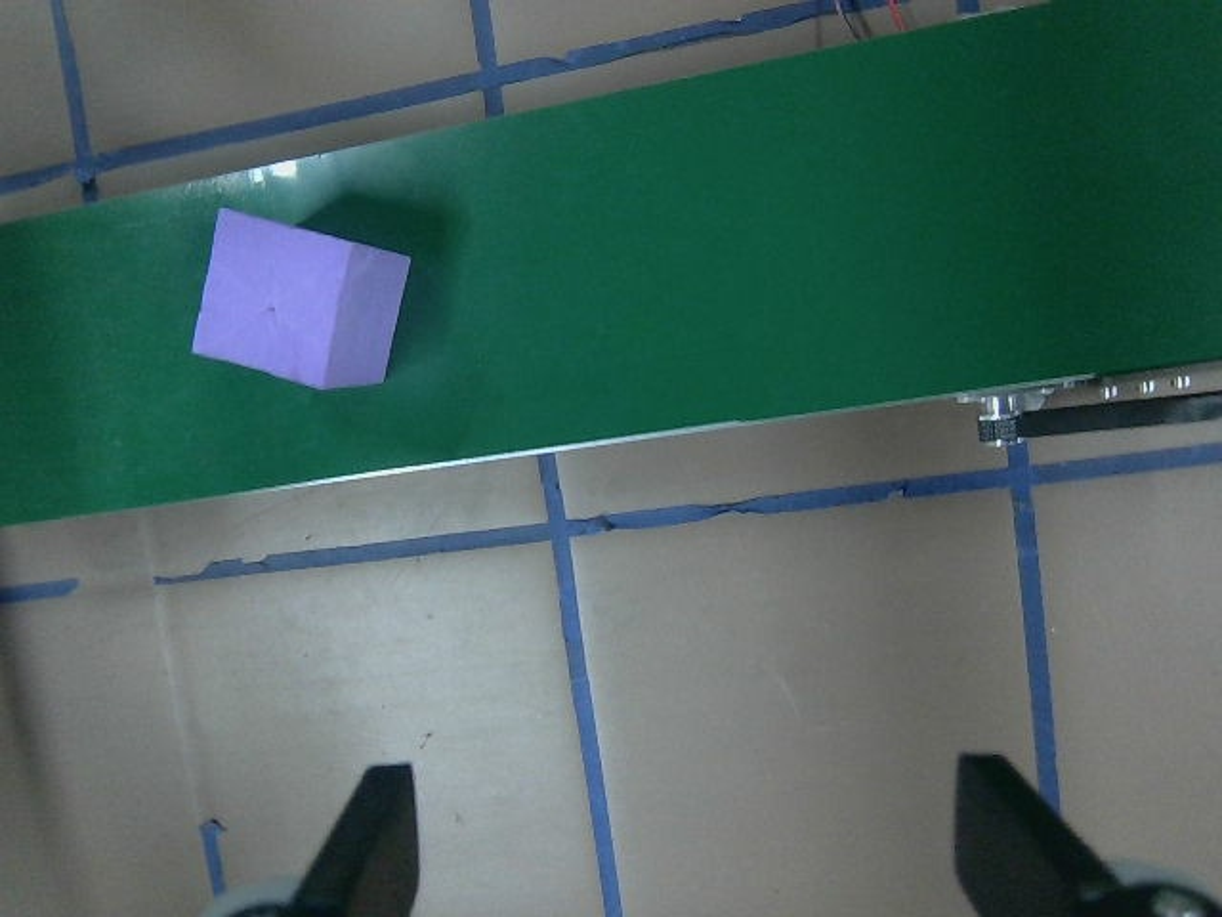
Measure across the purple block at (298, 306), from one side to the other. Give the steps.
Physical span ≈ 6.2 cm
Opposite edges: (280, 376), (317, 234)
Span in pixels = √((317 − 280)² + (376 − 234)²) = 147 px
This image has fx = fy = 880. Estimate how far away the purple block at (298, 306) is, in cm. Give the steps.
Distance = focal length × physical span / span in pixels = 880 × 6.2 / 147 = 37.1 cm
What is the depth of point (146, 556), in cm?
52.3
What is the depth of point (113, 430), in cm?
43.7
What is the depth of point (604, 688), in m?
0.487
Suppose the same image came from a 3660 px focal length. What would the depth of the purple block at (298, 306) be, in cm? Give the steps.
Distance = focal length × physical span / span in pixels = 3660 × 6.2 / 147 = 154.4 cm
